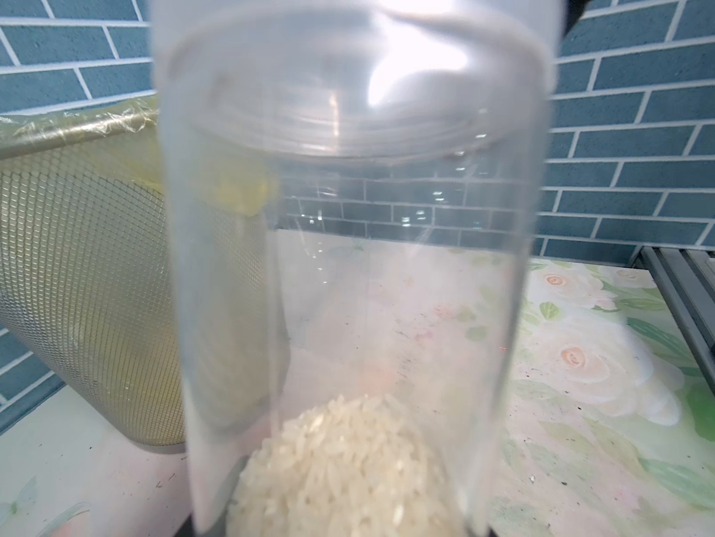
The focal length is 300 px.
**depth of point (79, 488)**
0.264 m

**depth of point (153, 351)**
0.225 m

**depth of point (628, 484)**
0.258 m

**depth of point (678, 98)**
0.450 m

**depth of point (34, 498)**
0.258 m

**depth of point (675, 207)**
0.500 m

